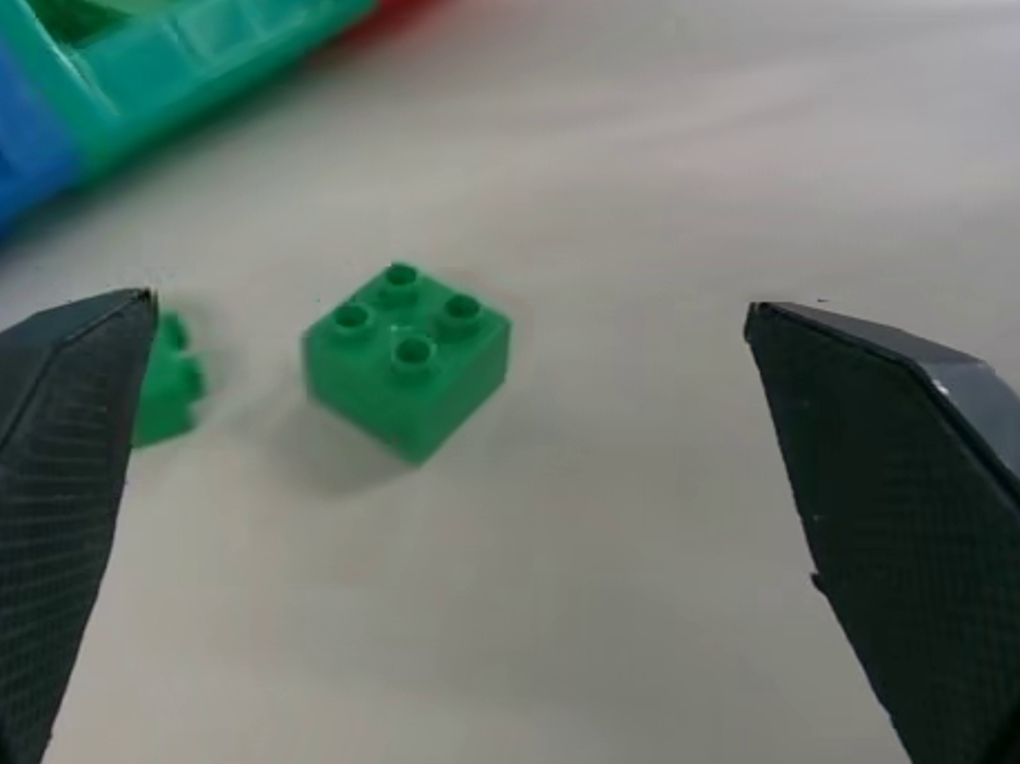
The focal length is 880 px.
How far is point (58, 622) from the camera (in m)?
0.07
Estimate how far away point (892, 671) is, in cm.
7.3
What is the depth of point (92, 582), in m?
0.08
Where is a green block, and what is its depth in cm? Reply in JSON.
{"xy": [407, 356], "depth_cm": 17.8}
